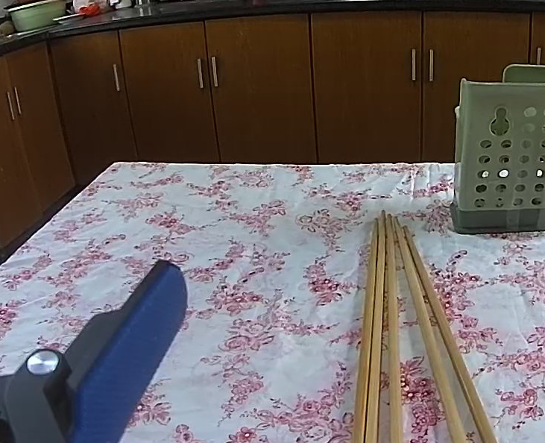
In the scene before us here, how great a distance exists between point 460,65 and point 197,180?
46.09 inches

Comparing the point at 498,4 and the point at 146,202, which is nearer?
the point at 146,202

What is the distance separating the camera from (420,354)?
27.9cm

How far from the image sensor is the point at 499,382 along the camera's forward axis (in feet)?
0.803

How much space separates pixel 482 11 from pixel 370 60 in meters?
0.410

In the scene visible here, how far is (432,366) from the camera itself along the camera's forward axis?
26.4 centimetres

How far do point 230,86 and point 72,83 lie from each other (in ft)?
2.402

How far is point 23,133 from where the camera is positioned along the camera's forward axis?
1628mm

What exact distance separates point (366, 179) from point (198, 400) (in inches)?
12.80

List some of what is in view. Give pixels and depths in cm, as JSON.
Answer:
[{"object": "pale green perforated utensil holder", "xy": [531, 150], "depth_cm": 33.5}, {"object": "floral tablecloth", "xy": [247, 249], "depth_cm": 40.7}]

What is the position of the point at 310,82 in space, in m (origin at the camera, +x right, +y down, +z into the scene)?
(0.123, -0.472, 1.512)

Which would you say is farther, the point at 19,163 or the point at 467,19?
the point at 19,163

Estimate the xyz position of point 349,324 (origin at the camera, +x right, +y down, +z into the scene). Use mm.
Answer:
(51, 73, 317)

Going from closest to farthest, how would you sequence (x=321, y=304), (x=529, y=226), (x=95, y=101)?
1. (x=321, y=304)
2. (x=529, y=226)
3. (x=95, y=101)

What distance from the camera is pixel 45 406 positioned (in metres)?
0.069

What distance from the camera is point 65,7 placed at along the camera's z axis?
2041mm

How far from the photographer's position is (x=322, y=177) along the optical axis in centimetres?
52.0

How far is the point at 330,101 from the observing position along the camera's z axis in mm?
1529
